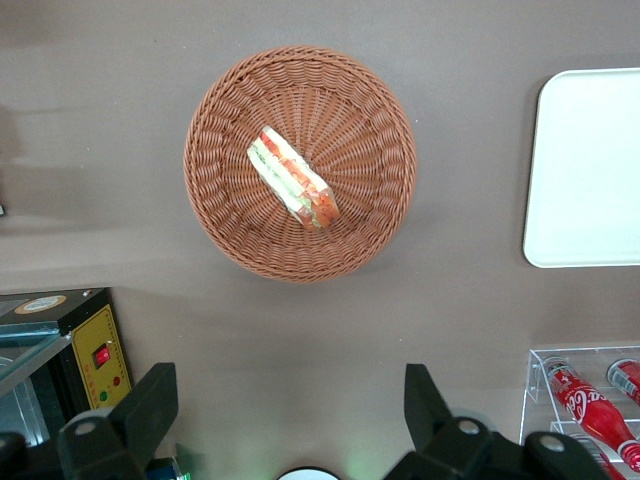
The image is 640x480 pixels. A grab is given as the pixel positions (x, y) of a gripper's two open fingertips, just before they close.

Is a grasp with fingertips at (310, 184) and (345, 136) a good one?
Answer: No

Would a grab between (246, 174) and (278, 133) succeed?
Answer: No

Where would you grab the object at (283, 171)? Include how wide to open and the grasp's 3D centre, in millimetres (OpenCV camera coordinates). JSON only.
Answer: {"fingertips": [[280, 209], [313, 163]], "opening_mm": 66, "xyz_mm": [-30, -67, 444]}

